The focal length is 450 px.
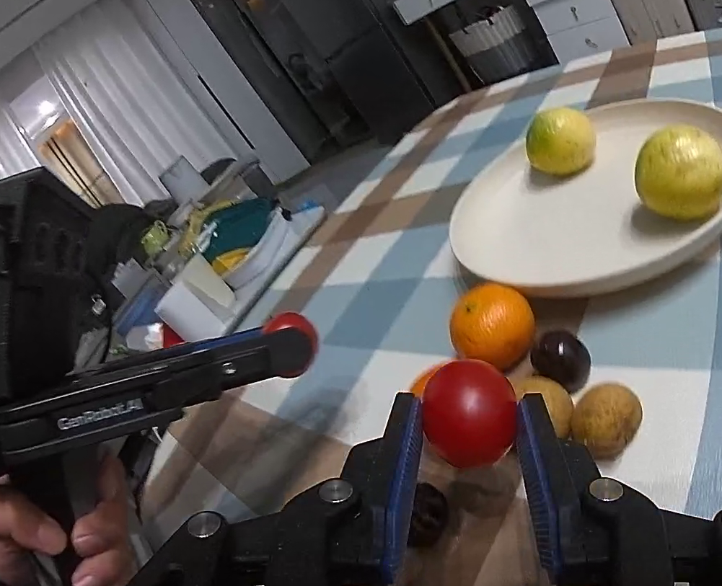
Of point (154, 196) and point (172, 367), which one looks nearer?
point (172, 367)

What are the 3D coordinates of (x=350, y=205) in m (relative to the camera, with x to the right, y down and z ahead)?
(-0.015, -0.107, 0.544)

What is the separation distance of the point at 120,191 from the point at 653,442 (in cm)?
375.0

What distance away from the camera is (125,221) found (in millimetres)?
1967

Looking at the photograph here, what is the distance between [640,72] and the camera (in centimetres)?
35.6

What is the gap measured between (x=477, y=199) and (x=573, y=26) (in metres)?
1.757

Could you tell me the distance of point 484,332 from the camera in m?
0.188

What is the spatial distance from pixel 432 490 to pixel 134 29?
4212 millimetres

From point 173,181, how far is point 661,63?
5.483 ft

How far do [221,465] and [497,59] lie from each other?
203.5 cm

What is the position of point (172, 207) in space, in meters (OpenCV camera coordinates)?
(-0.895, -0.389, 1.914)

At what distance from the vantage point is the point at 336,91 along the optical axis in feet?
8.837

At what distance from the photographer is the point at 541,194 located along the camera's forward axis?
288 mm

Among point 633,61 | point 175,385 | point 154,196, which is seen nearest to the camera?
point 175,385

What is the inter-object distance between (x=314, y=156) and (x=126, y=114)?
168.2cm

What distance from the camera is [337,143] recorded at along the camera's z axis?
3.063 metres

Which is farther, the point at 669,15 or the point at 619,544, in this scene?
the point at 669,15

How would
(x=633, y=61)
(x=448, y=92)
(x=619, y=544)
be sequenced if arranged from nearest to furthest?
(x=619, y=544), (x=633, y=61), (x=448, y=92)

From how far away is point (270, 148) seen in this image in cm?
343.8

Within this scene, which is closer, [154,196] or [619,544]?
[619,544]

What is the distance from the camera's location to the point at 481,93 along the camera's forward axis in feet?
1.989

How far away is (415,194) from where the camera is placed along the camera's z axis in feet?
1.448

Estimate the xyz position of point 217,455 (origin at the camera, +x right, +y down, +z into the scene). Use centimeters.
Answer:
(-11.7, 12.2, 31.7)
